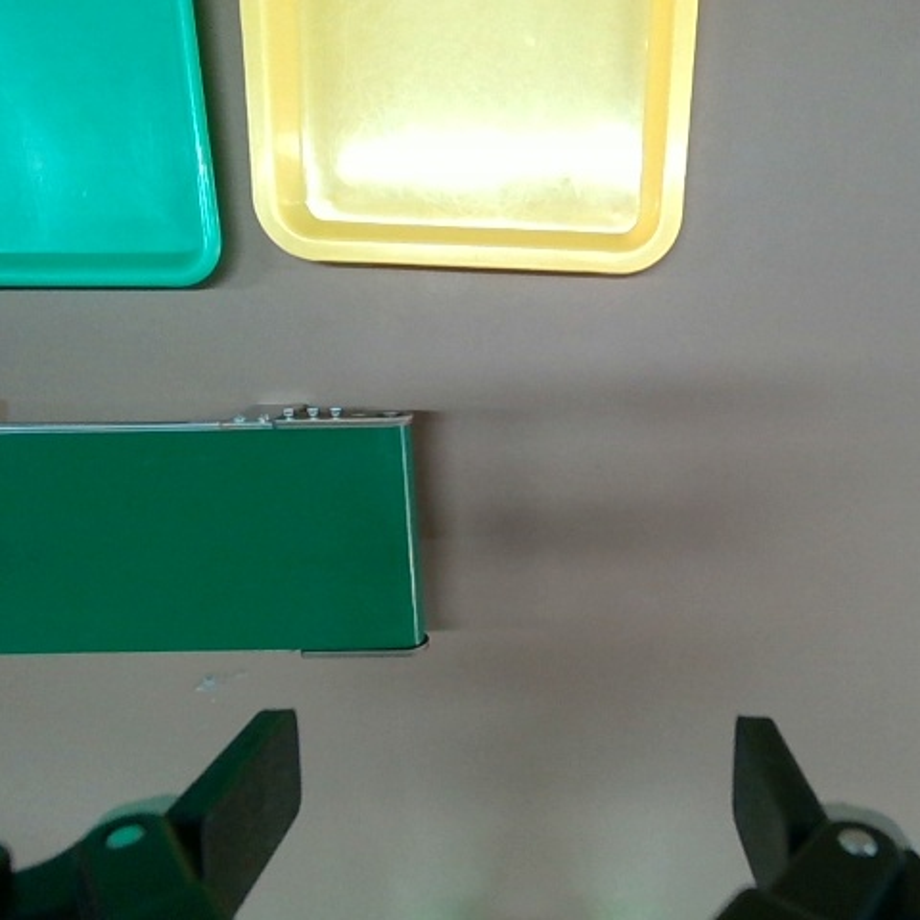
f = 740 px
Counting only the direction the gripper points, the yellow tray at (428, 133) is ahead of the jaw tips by 33 centimetres.
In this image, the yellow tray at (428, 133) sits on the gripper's left.
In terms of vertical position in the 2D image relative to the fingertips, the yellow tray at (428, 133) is further up.
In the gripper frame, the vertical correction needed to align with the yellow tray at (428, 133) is 23 centimetres up.
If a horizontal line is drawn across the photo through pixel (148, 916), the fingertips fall above it.
